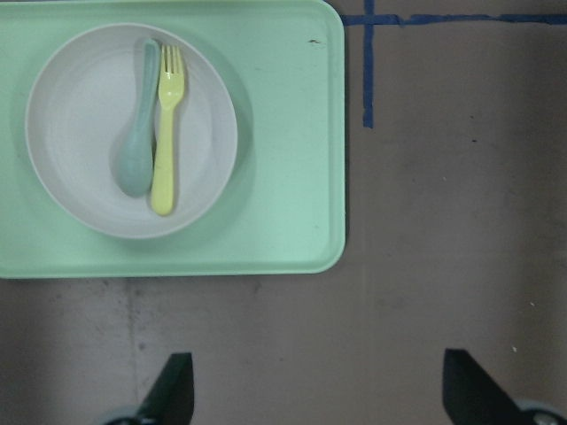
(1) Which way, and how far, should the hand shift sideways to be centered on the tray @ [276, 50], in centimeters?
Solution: Left 2.3 cm.
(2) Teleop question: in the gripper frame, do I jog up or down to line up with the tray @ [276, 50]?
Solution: Up.
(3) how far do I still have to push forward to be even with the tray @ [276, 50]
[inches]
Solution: 10.5 in.
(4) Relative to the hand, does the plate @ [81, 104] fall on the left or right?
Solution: Left.
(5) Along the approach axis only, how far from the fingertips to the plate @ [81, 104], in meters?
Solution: 0.255 m.
